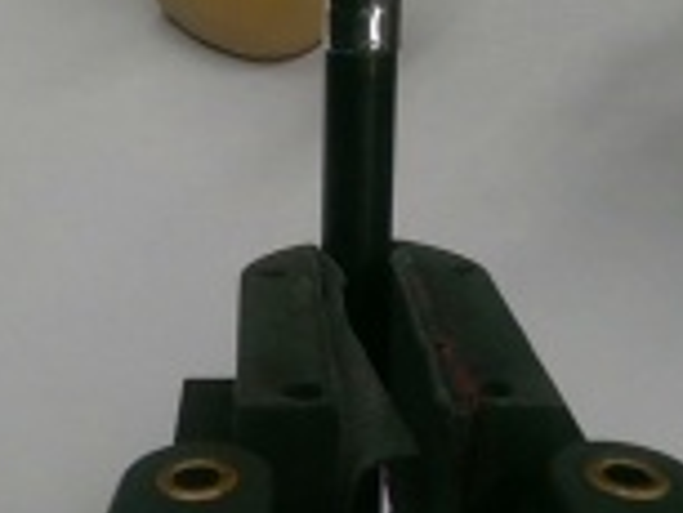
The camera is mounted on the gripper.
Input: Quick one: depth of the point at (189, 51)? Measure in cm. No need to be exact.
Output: 35 cm
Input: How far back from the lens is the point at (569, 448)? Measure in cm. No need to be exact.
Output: 8 cm
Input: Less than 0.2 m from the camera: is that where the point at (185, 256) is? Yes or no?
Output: no
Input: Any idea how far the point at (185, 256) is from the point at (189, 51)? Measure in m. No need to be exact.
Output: 0.10 m
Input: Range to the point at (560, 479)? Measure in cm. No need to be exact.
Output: 7 cm
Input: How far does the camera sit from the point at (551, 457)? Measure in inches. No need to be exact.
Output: 3 in
